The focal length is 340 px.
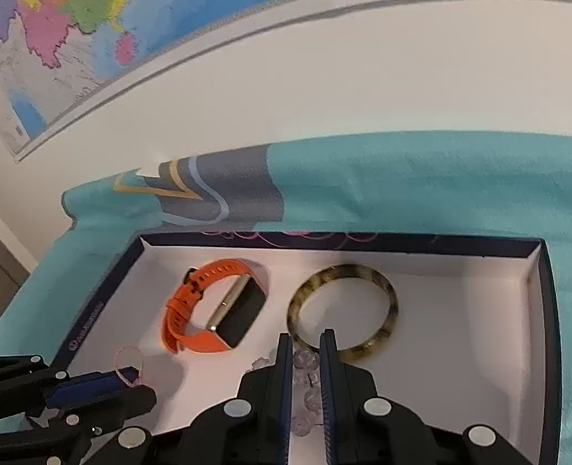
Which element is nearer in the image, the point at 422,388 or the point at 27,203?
the point at 422,388

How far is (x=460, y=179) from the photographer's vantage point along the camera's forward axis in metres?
0.20

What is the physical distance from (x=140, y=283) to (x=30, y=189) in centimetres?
59.6

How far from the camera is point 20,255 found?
1.09 metres

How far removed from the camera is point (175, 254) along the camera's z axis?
10.59 inches

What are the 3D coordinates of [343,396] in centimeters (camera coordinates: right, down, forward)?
(1.5, 4.3, 8.0)

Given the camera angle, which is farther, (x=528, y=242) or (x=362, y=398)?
(x=528, y=242)

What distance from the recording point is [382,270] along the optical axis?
7.33 inches

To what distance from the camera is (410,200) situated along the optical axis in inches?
9.06

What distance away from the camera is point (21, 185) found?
0.62 metres

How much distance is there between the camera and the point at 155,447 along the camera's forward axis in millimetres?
63

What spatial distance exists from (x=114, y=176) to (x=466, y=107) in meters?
0.40

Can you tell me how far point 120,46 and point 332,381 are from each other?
330mm

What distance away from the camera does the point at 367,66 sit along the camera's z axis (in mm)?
203

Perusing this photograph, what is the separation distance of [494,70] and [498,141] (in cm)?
4.8

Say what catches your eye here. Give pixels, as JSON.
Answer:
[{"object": "watch band", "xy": [213, 306]}, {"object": "bangle", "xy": [343, 306]}]

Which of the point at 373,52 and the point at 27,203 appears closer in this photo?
the point at 373,52

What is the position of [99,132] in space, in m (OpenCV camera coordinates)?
(-0.234, -0.129, 0.368)
